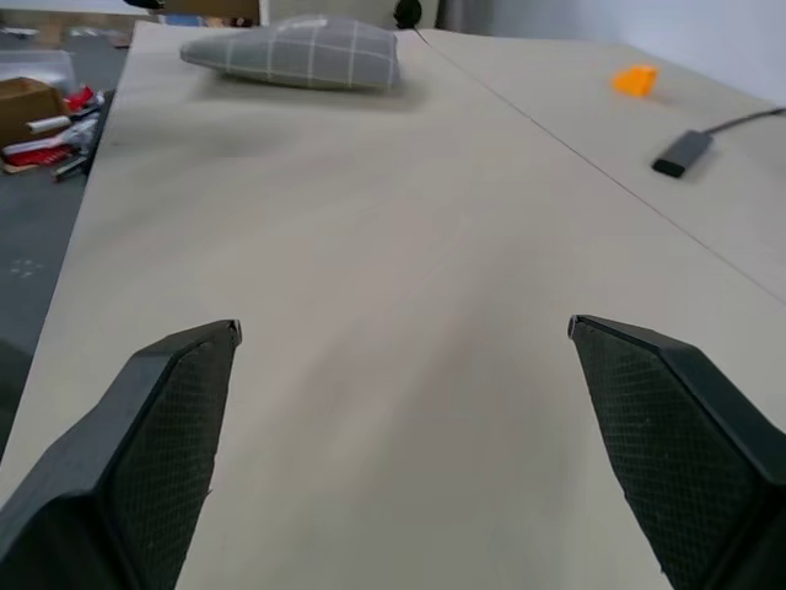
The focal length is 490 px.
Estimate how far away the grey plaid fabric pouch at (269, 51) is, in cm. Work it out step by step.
Physical span ≈ 20.5 cm
Opposite edges: (181, 51), (396, 51)
Span in the image = 396 − 181 = 215 px
Distance from the camera = focal length × physical span / span in the image = 490 × 20.5 / 215 = 46.7 cm
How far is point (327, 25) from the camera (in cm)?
46.6
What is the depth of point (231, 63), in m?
0.449
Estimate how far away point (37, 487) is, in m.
0.055
